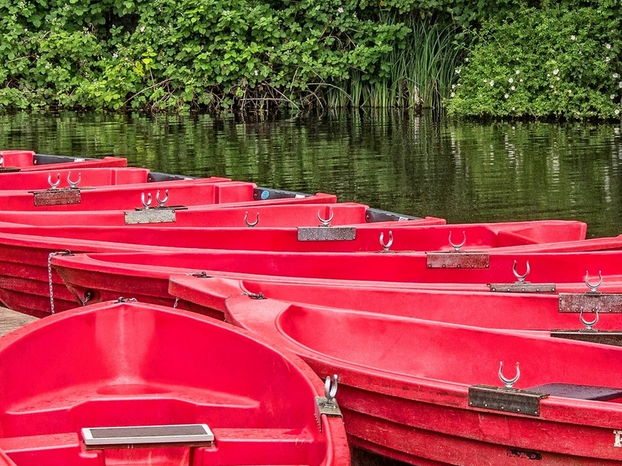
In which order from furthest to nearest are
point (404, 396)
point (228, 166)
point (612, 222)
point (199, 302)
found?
point (228, 166)
point (612, 222)
point (199, 302)
point (404, 396)

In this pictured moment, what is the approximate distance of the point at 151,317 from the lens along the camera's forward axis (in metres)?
6.85

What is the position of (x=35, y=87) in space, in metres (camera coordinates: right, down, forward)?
(-5.15, -2.73, 29.33)

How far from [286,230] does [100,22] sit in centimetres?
2066

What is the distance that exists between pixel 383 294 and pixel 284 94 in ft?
70.1

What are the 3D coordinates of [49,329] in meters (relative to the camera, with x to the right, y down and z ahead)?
(-1.12, 0.42, 6.67)

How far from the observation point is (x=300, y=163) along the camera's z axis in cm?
1905

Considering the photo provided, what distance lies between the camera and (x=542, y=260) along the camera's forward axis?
9.00 meters

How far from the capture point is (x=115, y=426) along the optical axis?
6.32 m

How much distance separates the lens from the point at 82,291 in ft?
28.5

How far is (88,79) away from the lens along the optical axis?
2916cm

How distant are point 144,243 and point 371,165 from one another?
354 inches

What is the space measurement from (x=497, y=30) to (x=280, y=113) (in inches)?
180

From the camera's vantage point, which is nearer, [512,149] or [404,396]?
[404,396]

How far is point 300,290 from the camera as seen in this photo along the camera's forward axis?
775 centimetres

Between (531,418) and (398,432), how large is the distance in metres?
0.73

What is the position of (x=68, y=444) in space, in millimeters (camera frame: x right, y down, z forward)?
(-941, 825, 6028)

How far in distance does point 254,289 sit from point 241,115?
20953 millimetres

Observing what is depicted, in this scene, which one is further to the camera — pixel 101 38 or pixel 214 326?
pixel 101 38

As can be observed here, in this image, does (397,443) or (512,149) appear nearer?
(397,443)

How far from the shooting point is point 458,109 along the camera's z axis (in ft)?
87.4

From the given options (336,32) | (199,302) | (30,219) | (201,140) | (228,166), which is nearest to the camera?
(199,302)

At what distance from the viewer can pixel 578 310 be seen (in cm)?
764
